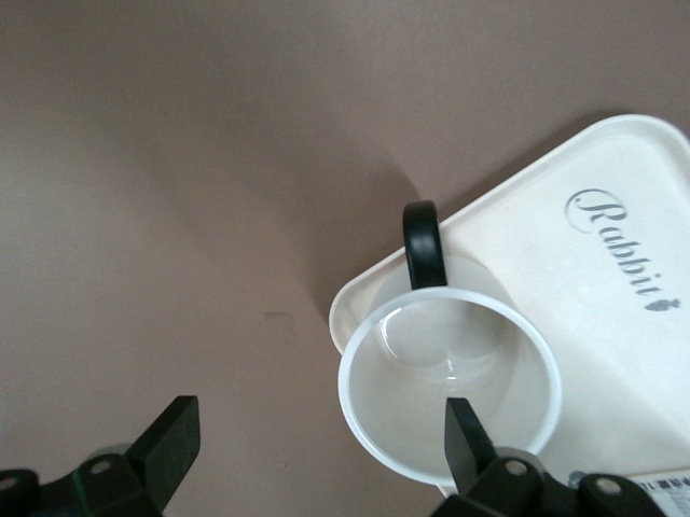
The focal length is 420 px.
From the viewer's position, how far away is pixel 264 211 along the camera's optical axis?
268mm

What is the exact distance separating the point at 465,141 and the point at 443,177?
23mm

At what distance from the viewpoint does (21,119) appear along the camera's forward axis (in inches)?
11.16

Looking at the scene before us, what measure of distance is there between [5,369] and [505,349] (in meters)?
0.386

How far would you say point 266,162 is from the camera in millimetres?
260

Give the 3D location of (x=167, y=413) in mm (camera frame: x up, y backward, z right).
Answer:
(-49, -135, -59)

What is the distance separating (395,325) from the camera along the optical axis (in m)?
0.265

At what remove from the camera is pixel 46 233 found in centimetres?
30.1

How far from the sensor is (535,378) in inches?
7.69

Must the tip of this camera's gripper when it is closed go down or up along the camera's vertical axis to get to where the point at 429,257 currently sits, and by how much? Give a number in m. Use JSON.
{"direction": "up", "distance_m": 0.064}

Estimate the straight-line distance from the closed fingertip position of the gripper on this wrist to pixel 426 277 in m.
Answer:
0.073

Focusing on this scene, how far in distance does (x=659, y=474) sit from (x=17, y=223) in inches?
18.31

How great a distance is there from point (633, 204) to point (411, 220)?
13.6 cm

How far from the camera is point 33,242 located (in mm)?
305

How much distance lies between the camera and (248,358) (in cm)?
29.5

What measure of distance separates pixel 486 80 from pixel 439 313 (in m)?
0.137

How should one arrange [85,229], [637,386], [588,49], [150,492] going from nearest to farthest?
1. [150,492]
2. [588,49]
3. [637,386]
4. [85,229]

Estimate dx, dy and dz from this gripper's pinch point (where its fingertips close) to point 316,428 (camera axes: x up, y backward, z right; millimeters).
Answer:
(-56, -134, -13)

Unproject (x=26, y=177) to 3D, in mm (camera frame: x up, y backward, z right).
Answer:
(61, -293, -228)

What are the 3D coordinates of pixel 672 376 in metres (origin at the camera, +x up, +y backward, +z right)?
(-0.067, -0.244, 0.191)

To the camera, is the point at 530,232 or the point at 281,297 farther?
the point at 281,297

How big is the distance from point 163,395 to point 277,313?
0.119m

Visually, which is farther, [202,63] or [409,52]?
[202,63]

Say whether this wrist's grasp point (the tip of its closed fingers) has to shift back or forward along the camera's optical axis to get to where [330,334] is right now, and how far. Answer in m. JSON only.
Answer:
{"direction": "forward", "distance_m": 0.116}

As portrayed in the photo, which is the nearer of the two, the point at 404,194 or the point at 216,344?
the point at 404,194

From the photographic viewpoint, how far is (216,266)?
0.283m

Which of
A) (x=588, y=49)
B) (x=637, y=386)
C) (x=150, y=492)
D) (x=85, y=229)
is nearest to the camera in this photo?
(x=150, y=492)
